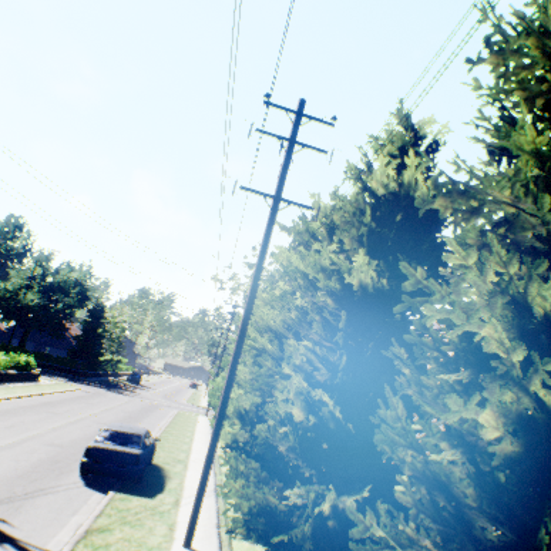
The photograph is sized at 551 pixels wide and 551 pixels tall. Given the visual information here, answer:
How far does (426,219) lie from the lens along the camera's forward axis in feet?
31.5

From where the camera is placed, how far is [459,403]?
3.07m

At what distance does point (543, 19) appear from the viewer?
13.8 feet

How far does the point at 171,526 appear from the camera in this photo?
1145 centimetres

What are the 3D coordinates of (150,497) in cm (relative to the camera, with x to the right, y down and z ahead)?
(-378, 678, 1348)

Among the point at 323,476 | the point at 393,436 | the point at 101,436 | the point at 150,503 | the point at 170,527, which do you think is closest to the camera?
the point at 393,436

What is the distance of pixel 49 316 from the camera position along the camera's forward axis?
59011mm

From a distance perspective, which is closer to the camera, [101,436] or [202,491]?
[202,491]

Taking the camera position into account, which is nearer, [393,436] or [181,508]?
[393,436]

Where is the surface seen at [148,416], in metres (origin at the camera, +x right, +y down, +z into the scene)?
(-9.43, 10.68, 33.80)

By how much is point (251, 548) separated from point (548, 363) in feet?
36.7

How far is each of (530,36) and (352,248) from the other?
5.83m

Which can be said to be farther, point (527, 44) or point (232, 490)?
point (232, 490)

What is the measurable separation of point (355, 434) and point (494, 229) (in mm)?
5060

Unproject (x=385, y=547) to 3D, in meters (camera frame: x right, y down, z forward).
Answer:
(1.03, 2.56, 4.04)

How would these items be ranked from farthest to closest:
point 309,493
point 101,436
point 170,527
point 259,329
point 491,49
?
point 259,329 > point 101,436 > point 170,527 > point 309,493 > point 491,49

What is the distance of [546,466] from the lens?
3.20 metres

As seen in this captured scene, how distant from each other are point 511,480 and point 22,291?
207 feet

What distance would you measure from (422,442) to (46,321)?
194ft

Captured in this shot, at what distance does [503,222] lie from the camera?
4.29 meters

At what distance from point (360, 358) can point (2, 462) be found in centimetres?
1219

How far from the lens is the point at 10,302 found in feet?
190

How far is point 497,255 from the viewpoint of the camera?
3201 mm
